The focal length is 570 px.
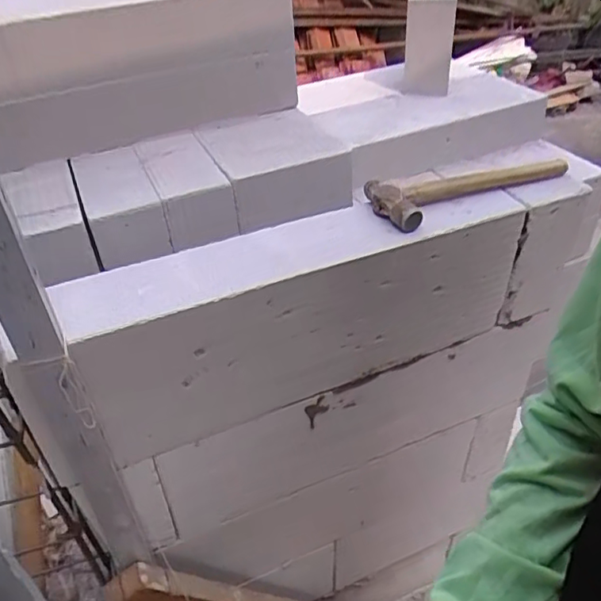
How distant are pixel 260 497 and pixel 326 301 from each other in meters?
0.349

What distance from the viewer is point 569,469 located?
15.41 inches

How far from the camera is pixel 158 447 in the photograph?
65.1cm

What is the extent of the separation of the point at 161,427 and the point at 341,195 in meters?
0.456

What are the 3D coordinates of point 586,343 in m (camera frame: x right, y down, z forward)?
(0.188, 0.028, 0.373)

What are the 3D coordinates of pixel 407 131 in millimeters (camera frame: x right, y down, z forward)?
(211, -335, 1120)

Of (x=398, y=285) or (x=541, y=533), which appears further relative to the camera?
(x=398, y=285)

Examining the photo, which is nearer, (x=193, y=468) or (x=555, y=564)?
(x=555, y=564)

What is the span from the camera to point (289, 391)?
68.9 cm

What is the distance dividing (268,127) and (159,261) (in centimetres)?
38.5

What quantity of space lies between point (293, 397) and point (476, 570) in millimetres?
343

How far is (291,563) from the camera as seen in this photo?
967 mm

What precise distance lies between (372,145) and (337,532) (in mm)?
704

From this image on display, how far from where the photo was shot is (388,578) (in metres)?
1.196

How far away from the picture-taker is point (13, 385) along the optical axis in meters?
0.515

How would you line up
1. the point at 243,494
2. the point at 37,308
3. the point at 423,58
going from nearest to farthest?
the point at 37,308 → the point at 243,494 → the point at 423,58

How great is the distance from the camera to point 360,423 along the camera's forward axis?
0.803 metres

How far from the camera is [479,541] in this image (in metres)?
0.399

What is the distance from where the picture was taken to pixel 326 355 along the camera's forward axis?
0.678m

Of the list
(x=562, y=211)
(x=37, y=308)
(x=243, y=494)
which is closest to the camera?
(x=37, y=308)

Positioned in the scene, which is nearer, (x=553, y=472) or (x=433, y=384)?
(x=553, y=472)

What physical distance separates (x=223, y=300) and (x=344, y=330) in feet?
0.552

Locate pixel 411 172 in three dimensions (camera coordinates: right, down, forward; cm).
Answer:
(22.6, -26.1, 115.4)
